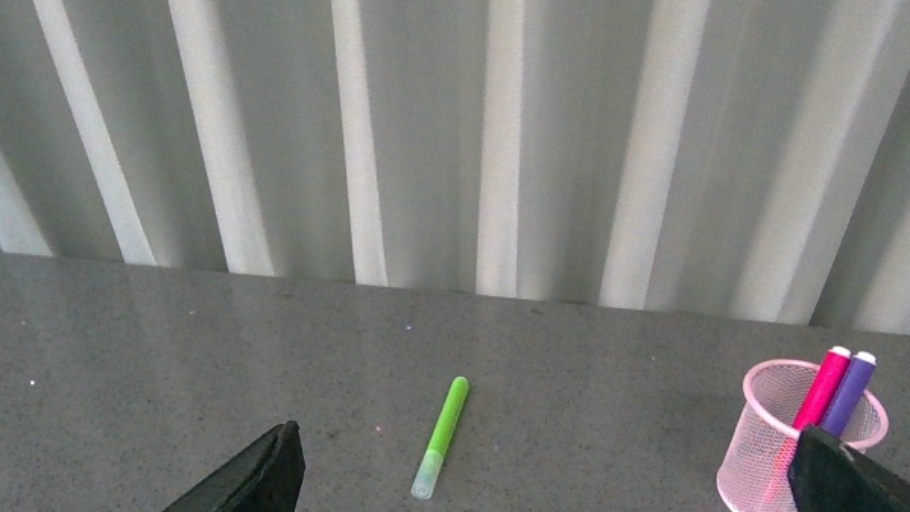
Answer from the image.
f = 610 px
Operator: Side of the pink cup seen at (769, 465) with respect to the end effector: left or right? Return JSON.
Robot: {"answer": "right"}
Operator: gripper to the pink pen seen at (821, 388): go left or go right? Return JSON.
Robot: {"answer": "right"}
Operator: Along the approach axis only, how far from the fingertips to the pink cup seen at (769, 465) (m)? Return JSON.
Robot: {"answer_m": 0.225}
